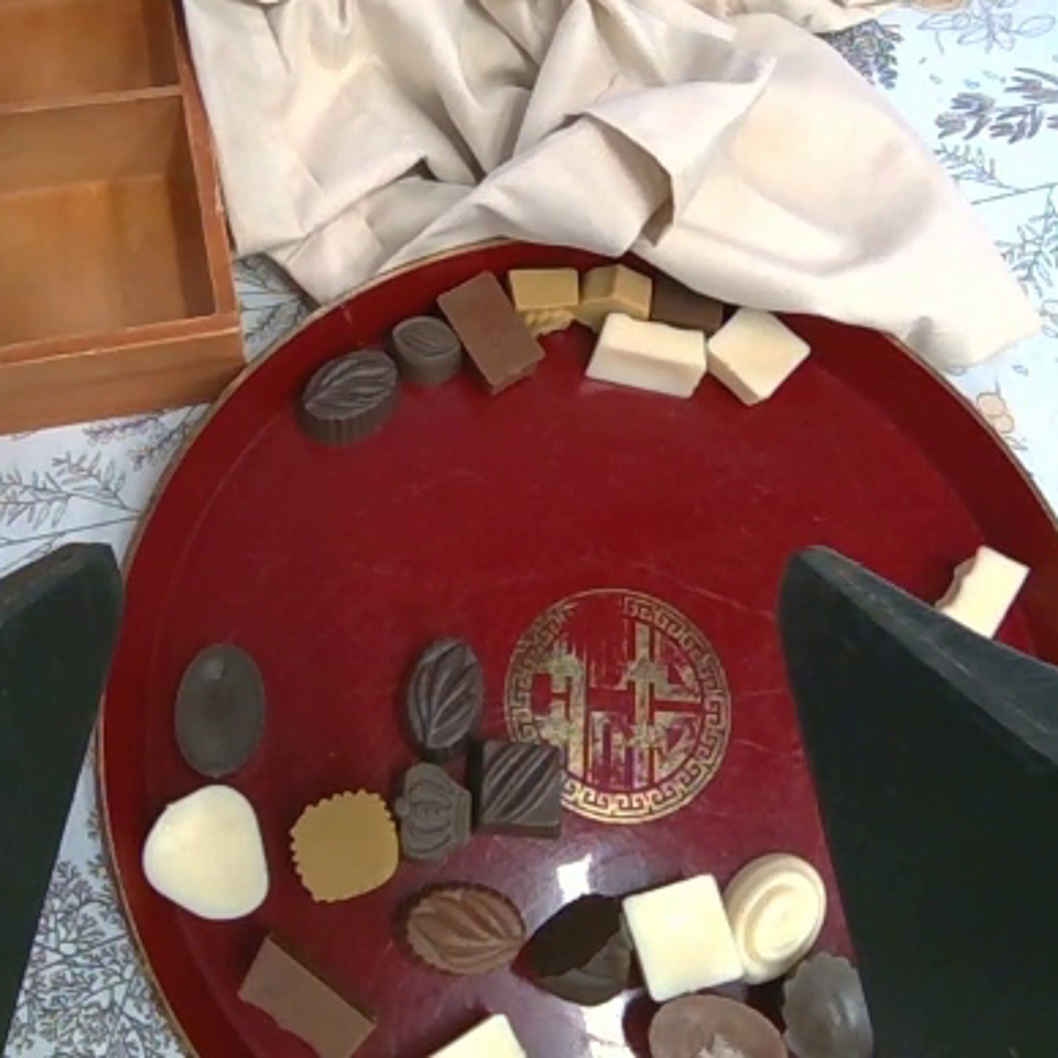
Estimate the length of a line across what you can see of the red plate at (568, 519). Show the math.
Real span: about 29.3 cm
Edge pixels: (140, 945), (906, 353)
Span in pixels = sqrt((906 - 140)^2 + (945 - 353)^2) = 968 px
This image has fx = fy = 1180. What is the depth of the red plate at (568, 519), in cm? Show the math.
Depth = focal length * real span / span in pixels = 1180 * 29.3 / 968 = 35.7 cm
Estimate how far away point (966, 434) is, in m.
0.385
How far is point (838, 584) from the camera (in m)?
0.128
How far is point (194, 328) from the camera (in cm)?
33.7
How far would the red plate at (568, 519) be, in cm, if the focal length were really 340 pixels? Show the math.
Depth = focal length * real span / span in pixels = 340 * 29.3 / 968 = 10.3 cm
